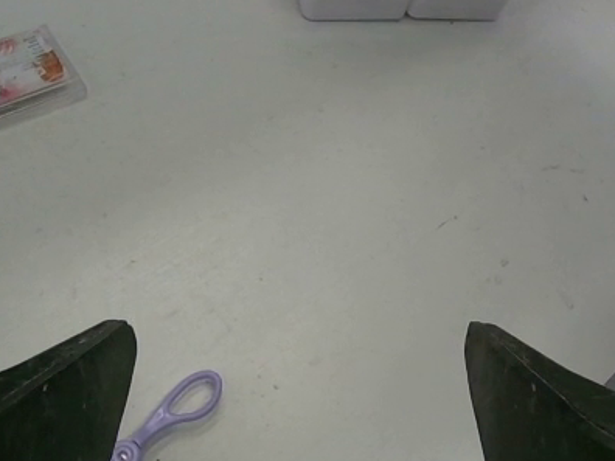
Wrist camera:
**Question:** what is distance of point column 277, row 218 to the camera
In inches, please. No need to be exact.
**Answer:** 17

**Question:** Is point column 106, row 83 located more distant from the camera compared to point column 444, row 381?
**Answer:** yes

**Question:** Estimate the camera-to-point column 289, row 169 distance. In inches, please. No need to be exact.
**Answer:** 18

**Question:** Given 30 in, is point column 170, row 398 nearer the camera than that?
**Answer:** yes

